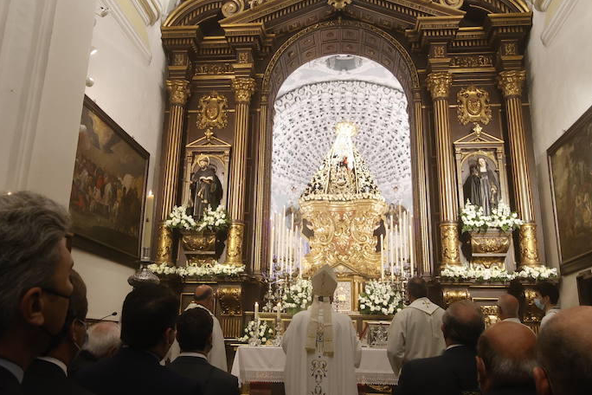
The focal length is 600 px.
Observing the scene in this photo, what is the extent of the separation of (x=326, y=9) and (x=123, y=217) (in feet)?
17.6

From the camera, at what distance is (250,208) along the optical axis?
33.6 ft

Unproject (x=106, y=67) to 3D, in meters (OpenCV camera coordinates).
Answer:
(-2.68, -1.83, 8.41)

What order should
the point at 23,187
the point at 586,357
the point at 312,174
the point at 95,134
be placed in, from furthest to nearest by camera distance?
the point at 312,174, the point at 95,134, the point at 23,187, the point at 586,357

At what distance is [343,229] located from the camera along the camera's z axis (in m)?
11.3

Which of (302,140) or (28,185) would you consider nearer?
(28,185)

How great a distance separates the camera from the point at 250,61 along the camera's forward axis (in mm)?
10803

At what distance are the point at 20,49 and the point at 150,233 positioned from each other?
17.5 ft

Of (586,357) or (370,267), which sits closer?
(586,357)

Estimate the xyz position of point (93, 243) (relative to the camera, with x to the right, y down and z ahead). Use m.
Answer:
(-2.56, 0.59, 7.47)

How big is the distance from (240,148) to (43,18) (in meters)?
5.61

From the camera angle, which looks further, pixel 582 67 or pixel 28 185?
pixel 582 67

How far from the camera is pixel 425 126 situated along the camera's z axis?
417 inches

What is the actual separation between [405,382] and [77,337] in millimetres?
1607

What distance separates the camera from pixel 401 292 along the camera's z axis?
9.55 meters

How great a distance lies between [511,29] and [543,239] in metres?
3.62

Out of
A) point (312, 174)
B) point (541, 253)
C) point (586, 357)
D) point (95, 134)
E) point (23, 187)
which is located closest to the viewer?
point (586, 357)

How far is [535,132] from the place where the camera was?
998 centimetres

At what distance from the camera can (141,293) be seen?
2126 mm

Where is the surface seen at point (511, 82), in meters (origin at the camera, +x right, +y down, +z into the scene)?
(3.65, -1.95, 10.23)

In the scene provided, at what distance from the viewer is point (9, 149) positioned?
457cm

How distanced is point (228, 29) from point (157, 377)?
9633 millimetres

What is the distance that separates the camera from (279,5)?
10762 mm
